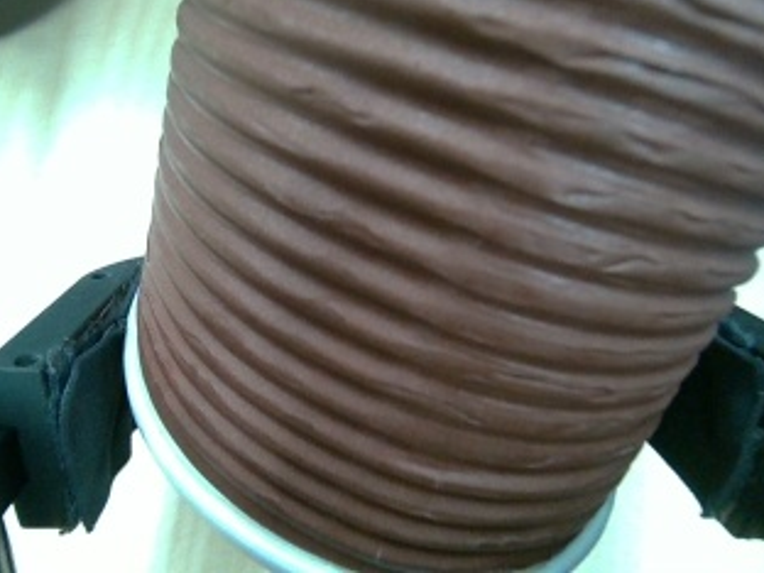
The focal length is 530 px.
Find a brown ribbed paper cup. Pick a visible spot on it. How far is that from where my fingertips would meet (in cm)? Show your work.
Where the fingertips would meet: at (366, 314), depth ~ 11.4 cm
Brown ribbed paper cup: at (464, 268), depth ~ 4.7 cm
Ahead = object depth - fingertip depth = 4.7 - 11.4 = -6.7 cm
Right of the fingertips ~ 0.3 cm
Down from the fingertips ~ -0.8 cm
Straight-line distance = sqrt(ahead**2 + right**2 + down**2) = sqrt((-6.7)**2 + 0.3**2 + (-0.8)**2) = 6.8 cm
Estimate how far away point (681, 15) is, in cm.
4.1
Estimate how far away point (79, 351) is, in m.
0.07
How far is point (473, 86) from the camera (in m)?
0.04
